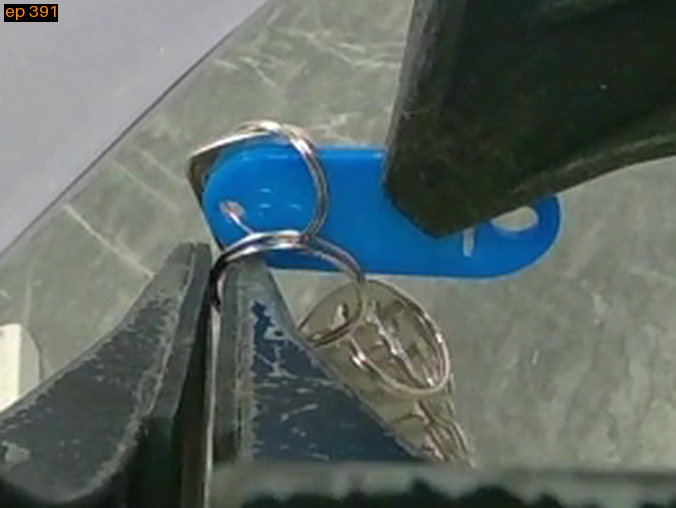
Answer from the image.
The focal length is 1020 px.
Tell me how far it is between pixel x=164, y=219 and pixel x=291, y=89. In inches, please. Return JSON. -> {"answer_in": 5.1}
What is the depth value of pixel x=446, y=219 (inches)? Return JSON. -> {"answer_in": 5.3}
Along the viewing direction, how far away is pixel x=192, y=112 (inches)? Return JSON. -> {"answer_in": 26.8}
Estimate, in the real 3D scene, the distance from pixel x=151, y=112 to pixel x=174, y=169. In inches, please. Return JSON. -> {"answer_in": 3.2}
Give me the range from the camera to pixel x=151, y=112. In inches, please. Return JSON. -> {"answer_in": 27.4}
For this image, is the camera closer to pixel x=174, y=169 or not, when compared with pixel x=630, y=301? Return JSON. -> {"answer": false}
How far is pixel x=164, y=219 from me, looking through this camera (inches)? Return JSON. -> {"answer_in": 23.7}
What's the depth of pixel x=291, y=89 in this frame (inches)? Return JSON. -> {"answer_in": 26.2}
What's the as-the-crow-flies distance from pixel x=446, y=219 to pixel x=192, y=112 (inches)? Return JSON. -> {"answer_in": 22.3}
